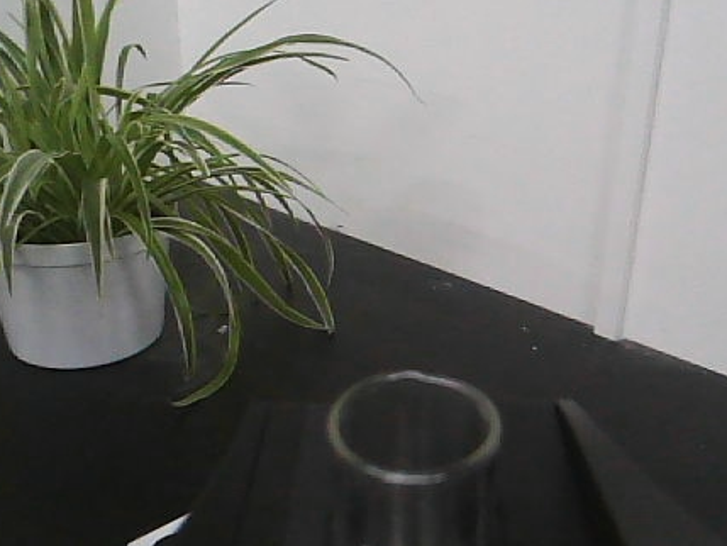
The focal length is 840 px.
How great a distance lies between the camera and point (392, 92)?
0.99 metres

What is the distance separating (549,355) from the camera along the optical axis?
831 mm

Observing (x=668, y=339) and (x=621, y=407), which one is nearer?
(x=621, y=407)

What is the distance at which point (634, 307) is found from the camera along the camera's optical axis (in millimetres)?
850

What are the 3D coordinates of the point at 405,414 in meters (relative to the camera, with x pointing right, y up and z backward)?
(0.005, -0.018, -0.108)

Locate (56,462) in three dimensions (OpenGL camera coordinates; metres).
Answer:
(-0.235, -0.145, -0.670)

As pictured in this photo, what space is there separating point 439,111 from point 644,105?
0.25m

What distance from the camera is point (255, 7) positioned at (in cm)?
112.0

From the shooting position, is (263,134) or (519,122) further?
(263,134)

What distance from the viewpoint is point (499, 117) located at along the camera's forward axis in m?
0.90

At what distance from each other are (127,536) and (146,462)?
0.08 metres

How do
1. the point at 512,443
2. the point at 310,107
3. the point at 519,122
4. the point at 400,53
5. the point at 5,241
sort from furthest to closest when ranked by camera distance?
the point at 310,107 → the point at 400,53 → the point at 519,122 → the point at 5,241 → the point at 512,443

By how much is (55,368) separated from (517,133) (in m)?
0.52

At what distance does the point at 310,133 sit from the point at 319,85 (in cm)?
6.9

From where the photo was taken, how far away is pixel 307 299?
0.93 m

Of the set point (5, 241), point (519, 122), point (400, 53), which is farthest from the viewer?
point (400, 53)

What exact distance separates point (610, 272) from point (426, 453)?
0.78 meters

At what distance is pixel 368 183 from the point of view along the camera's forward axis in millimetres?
1065

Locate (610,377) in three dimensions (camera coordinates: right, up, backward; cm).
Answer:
(23.7, -10.0, -79.6)

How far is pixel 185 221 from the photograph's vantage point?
0.72m

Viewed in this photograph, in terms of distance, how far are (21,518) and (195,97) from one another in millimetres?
384

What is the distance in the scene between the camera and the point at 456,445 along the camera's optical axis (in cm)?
10.6

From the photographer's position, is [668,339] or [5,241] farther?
[668,339]
